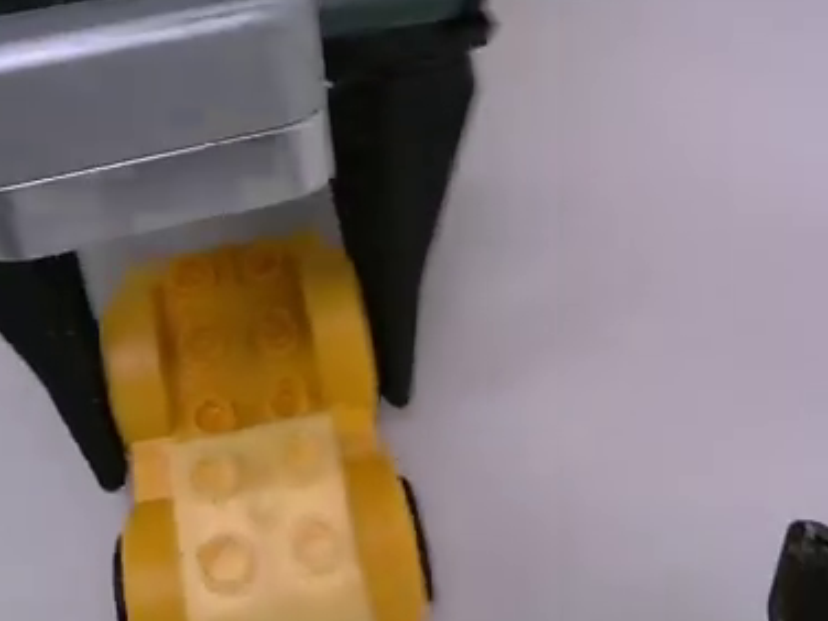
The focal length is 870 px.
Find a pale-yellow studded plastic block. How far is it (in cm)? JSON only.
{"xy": [269, 551], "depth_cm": 15.3}
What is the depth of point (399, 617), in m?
0.158
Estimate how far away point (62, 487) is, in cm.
19.8
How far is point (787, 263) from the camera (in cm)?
21.6
